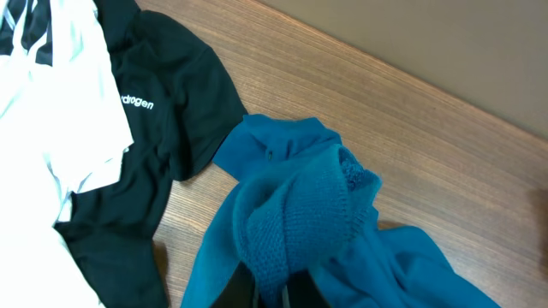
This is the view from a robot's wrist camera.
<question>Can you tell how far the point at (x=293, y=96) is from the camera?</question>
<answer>43.8 centimetres</answer>
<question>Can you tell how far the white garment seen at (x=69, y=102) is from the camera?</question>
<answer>34.4 centimetres</answer>
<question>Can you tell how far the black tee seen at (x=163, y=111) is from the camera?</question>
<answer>36.7 centimetres</answer>
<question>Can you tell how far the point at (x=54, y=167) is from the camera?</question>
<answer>32.4 centimetres</answer>
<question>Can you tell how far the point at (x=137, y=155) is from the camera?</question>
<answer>35.7 centimetres</answer>
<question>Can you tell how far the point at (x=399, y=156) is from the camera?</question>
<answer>45.2 centimetres</answer>
